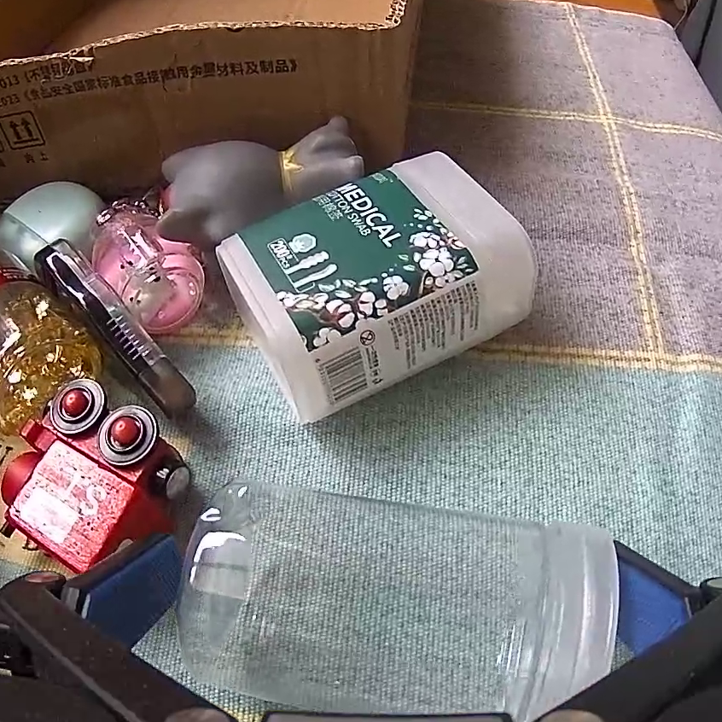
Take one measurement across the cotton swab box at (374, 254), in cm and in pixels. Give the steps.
True span: about 6.5 cm
Endpoints: (341, 185), (428, 368)
Span in the image = sqrt((428 - 341)^2 + (368 - 185)^2) = 203 px
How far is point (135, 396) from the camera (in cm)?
20.6
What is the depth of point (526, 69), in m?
0.321
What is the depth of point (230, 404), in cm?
20.4
